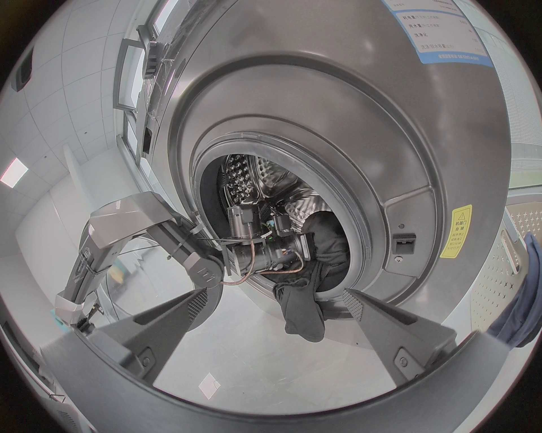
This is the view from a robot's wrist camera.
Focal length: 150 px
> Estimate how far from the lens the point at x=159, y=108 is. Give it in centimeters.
About 15.7cm.
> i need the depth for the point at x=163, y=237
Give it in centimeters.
About 20.7cm.
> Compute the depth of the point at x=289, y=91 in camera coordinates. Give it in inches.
About 3.4in.
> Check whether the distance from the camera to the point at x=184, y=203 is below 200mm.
No.
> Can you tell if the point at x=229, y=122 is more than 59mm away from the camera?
Yes.
